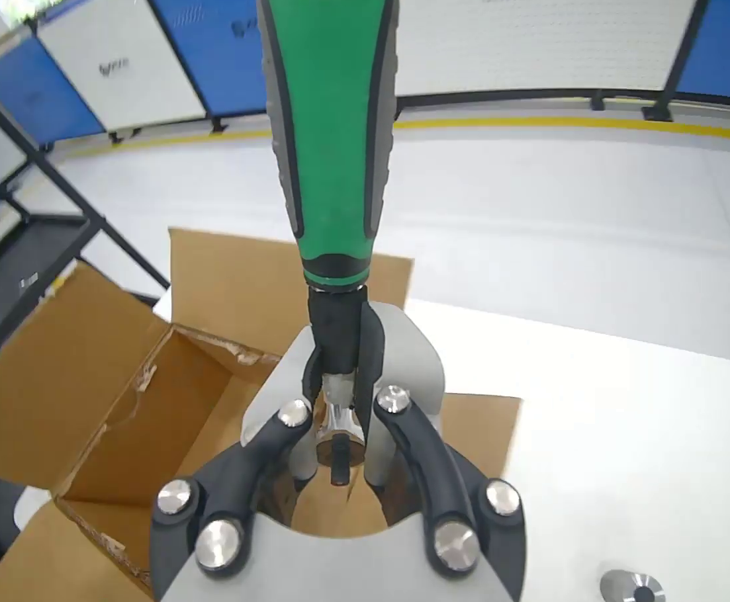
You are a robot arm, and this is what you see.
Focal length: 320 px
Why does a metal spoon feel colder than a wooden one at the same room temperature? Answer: Metal conducts heat away from your hand faster than wood does.
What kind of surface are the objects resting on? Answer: They are resting on a plain white tabletop.
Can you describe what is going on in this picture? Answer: A gripper is holding a tool with a green and black handle above a white table. An open cardboard box sits on the table, and a small metal cylinder lies off to the right. Blue and white panels stand in the background.
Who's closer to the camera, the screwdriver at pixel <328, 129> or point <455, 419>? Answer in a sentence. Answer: Of point <455, 419> and the screwdriver at pixel <328, 129>, the one nearer the lens is the screwdriver at pixel <328, 129>.
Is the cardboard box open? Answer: Yes, it's open.
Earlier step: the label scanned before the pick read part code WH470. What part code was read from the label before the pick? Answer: WH470
